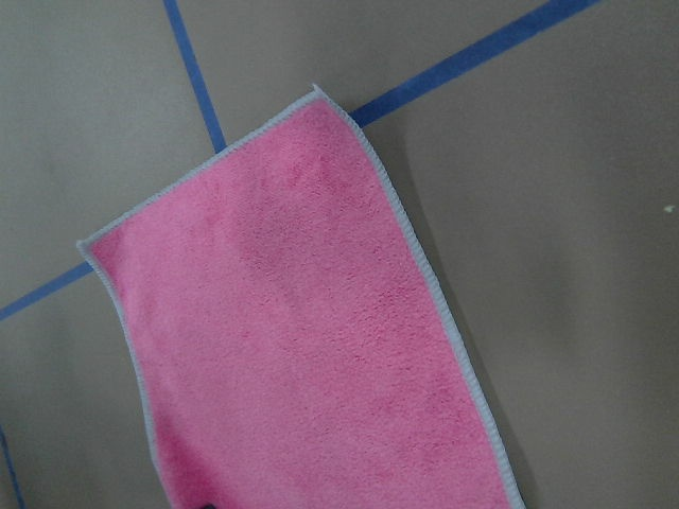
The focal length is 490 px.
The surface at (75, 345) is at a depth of 41 cm.
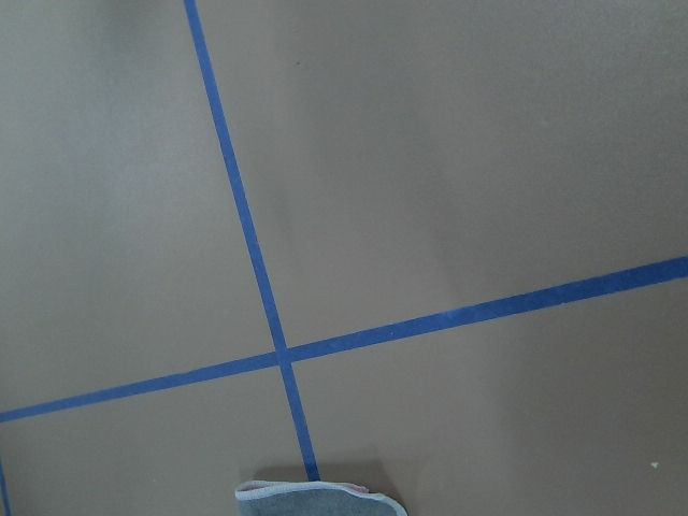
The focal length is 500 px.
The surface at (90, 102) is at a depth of 43 cm.
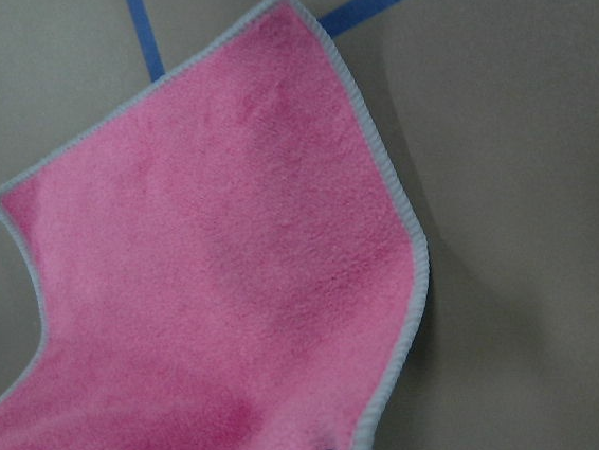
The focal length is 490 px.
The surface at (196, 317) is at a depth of 25 cm.
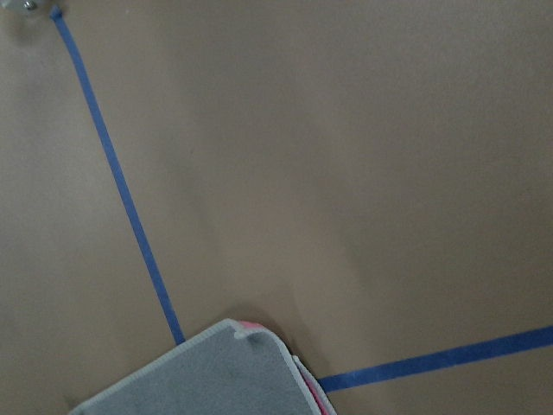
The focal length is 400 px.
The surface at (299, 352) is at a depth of 27 cm.
